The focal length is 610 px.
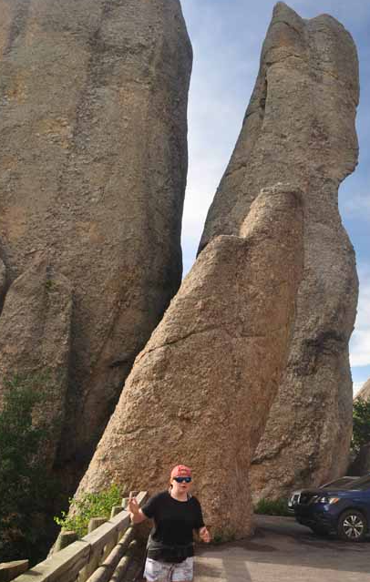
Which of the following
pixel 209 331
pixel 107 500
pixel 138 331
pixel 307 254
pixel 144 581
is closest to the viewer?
pixel 144 581

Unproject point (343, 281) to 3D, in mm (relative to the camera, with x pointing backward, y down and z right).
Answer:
(-22725, -339, 5901)

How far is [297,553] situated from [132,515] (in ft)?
22.0

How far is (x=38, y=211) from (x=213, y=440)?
39.2ft

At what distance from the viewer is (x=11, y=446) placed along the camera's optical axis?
558 inches

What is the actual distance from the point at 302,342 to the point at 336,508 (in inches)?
359

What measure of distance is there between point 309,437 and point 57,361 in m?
8.77

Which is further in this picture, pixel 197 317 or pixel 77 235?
pixel 77 235

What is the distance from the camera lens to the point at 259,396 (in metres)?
12.9

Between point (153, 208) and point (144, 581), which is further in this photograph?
point (153, 208)

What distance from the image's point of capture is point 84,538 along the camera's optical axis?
5498 millimetres

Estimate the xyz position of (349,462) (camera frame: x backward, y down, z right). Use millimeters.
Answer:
(-27449, 7762, 7450)

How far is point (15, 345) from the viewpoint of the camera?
1727 centimetres

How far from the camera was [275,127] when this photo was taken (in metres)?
25.5

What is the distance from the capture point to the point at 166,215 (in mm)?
22398

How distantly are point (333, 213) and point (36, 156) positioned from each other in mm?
11662

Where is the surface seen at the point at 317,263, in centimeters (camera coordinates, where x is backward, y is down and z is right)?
(-2297, -103, 500)

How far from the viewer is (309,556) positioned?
10.6 m

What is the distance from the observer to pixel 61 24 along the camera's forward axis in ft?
79.2

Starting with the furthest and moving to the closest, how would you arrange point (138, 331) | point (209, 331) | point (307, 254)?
point (307, 254) > point (138, 331) > point (209, 331)

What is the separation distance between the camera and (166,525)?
16.9 ft

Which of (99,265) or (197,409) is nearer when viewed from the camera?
(197,409)

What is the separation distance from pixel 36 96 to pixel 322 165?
37.7 feet
